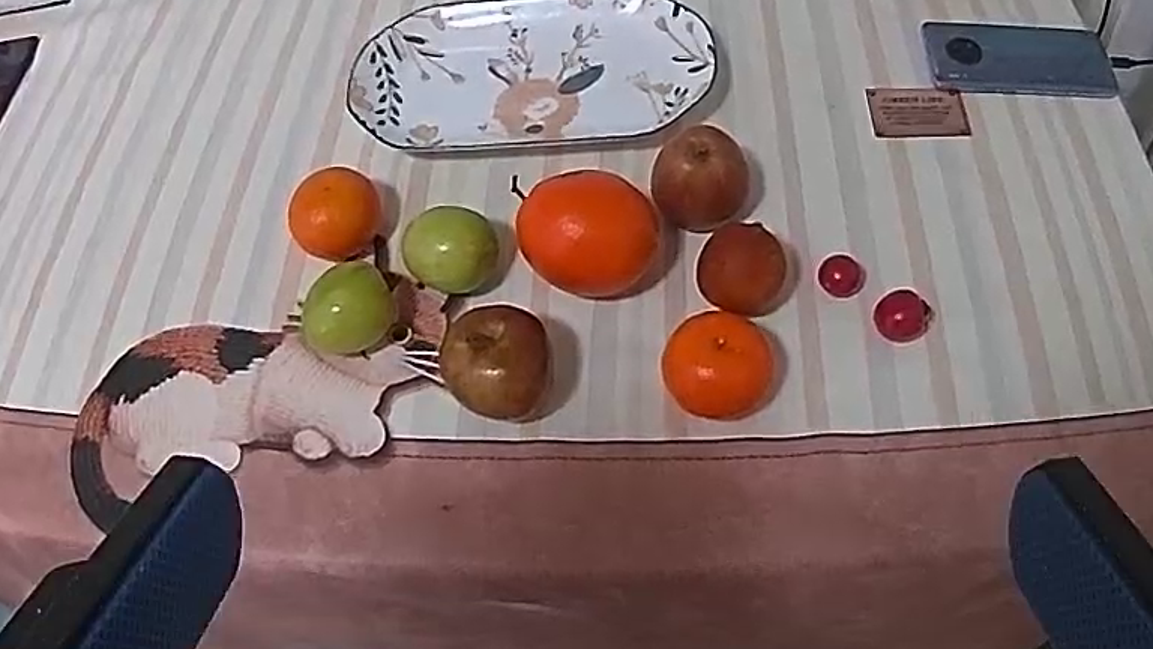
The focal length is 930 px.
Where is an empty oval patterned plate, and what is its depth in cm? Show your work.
Pixel: (536, 71)
Opposite edges: (348, 89), (722, 60)
Apparent span = √((722 − 348)² + (89 − 60)²) = 375 px
Physical span ≈ 27.9 cm
Depth = focal length × physical span ÷ apparent span = 930 × 27.9 ÷ 375 = 69.2 cm
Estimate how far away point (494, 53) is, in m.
0.709
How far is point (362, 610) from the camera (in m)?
0.505
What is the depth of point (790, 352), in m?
0.542
